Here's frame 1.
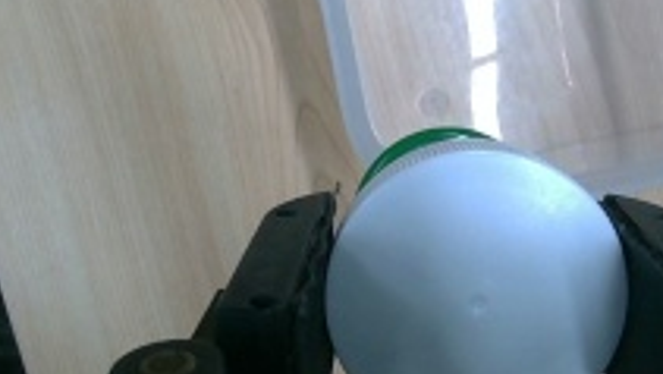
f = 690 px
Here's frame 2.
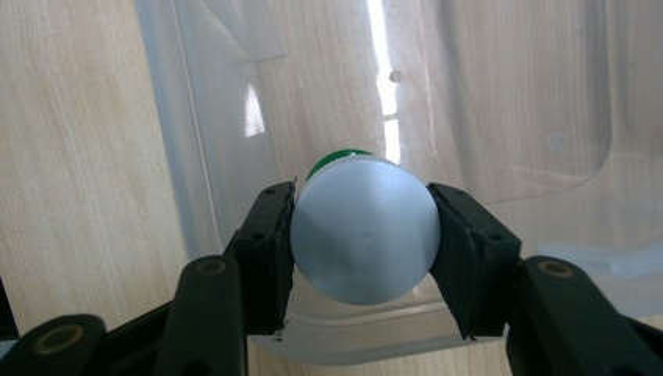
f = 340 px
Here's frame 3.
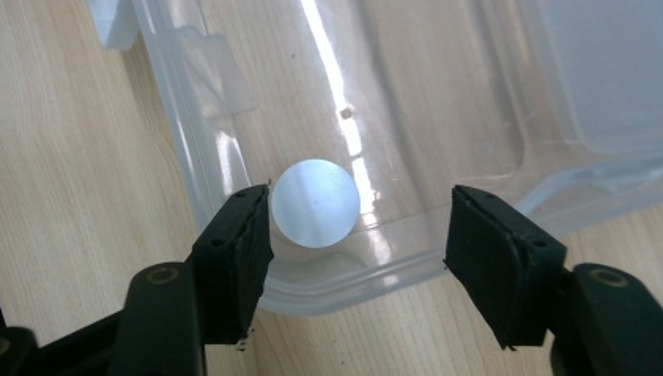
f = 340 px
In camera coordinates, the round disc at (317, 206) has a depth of 6.0 inches.
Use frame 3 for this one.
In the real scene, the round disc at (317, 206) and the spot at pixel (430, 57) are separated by 5.2 inches, point to point.
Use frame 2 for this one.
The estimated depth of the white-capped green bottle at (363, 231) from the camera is 3.2 inches.
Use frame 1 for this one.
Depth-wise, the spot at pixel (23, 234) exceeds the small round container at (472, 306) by 8.0 inches.
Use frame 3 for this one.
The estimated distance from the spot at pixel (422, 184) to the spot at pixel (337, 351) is 4.6 inches.
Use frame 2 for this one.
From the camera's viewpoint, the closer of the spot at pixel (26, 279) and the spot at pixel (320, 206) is the spot at pixel (320, 206).
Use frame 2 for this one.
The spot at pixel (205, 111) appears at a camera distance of 6.7 inches.
